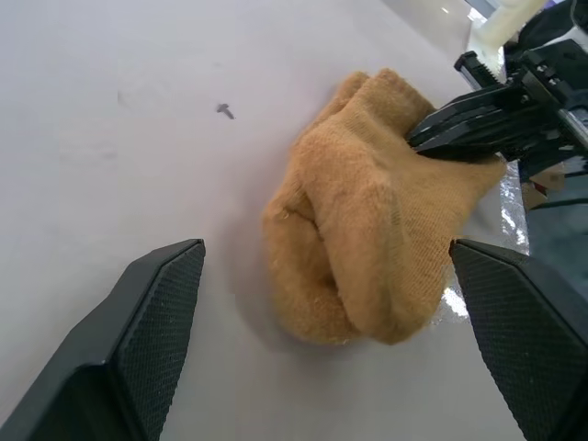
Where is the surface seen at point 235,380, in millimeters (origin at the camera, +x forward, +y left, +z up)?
(93, 15, -41)

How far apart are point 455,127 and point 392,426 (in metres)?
0.148

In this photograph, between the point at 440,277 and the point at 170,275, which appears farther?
the point at 440,277

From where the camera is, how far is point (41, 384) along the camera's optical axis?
0.054m

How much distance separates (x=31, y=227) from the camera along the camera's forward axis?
0.290 ft

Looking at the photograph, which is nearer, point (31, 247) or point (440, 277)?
point (31, 247)

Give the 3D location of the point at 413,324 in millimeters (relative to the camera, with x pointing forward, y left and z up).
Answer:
(99, -33, -28)

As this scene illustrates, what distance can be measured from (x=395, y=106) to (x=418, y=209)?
6.8cm

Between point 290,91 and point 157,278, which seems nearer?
point 157,278

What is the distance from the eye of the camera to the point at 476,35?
41.3 centimetres

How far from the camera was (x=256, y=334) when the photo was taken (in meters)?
0.101

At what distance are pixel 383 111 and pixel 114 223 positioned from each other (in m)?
0.134

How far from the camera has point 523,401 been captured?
2.75 inches

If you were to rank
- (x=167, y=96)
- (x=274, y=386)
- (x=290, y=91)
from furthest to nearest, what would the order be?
(x=290, y=91) → (x=167, y=96) → (x=274, y=386)

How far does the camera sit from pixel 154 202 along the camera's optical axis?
0.108 meters

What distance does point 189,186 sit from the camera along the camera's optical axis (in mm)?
116

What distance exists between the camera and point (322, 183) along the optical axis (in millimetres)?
113

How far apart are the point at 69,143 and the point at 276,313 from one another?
78 mm

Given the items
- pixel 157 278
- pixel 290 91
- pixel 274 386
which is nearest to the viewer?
pixel 157 278

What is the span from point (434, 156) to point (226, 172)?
0.119 m

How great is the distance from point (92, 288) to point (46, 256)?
0.013 meters

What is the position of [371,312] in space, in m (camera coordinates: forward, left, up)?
(0.093, -0.020, -0.023)

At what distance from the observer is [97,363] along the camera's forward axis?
0.179ft
